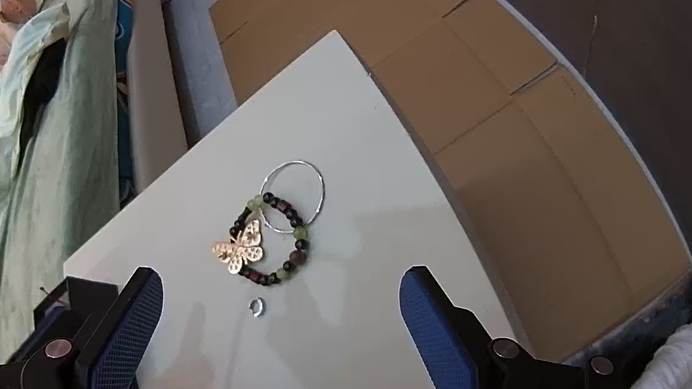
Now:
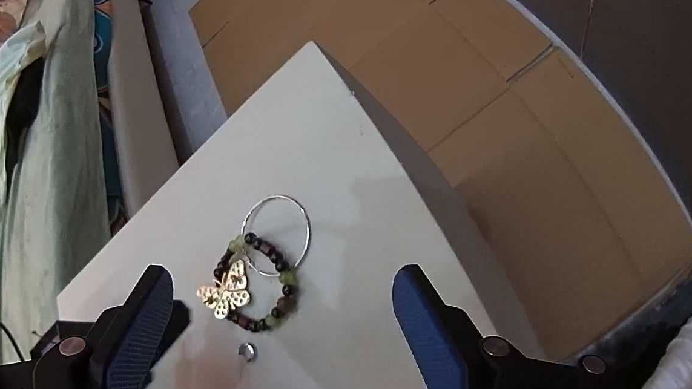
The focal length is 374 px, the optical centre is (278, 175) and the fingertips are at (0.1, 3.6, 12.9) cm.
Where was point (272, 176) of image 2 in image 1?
[289, 145]
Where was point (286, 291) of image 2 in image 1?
[298, 245]
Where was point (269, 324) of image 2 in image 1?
[279, 277]
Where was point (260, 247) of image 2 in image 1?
[276, 205]
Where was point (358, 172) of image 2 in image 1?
[375, 159]
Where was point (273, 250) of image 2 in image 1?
[289, 208]
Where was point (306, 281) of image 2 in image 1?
[318, 236]
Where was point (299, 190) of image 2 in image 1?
[317, 159]
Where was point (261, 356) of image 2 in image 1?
[270, 311]
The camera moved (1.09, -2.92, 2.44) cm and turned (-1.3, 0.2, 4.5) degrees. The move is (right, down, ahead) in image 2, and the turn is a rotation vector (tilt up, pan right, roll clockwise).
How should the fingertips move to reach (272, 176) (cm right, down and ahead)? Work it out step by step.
In image 1: (289, 145)
Lens distortion: small
With the camera's turn undone = (289, 145) rotated by (1.3, -0.2, -4.5) degrees = (285, 136)
Parallax in y = 136 - 176 = -40 px
Pixels from centre = 136 - 175 = -39 px
Depth = (focal length * move down - pixels from centre * move ahead) / parallax = (374 * (-2.92) - (-39) * 2.44) / (-40) = (-1092.08 - (-95.16)) / (-40) = -996.92 / (-40) = 24.9 cm
Right of the camera = (x - centre x) * depth / focal length = (272 - 278) * 24.9 / 374 = -0.4 cm
Down from the camera = (y - centre y) * depth / focal length = (176 - 175) * 24.9 / 374 = 0.1 cm
Offset = (right, down, depth) - fingertips = (-0.4, 0.1, 24.9) - (0.1, 3.6, 12.9) = (-0.5, -3.5, 12.0) cm
Between the fingers? no
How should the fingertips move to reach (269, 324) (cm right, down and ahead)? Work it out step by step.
In image 1: (279, 277)
Lens distortion: too large to triangulate
Estimated depth: about 21.2 cm
Right of the camera: about -0.6 cm
Down from the camera: about 9.0 cm
Offset = (right, down, depth) - fingertips = (-0.6, 9.0, 21.2) - (0.1, 3.6, 12.9) = (-0.7, 5.4, 8.3) cm
Between the fingers? no
